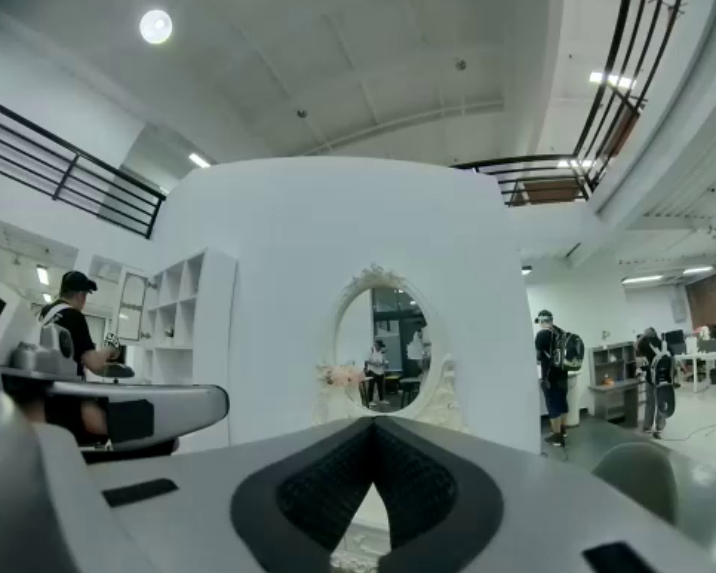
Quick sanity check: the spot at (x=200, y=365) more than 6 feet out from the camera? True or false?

false

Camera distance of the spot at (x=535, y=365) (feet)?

2.2 feet

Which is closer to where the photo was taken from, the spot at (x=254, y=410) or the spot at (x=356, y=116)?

the spot at (x=254, y=410)

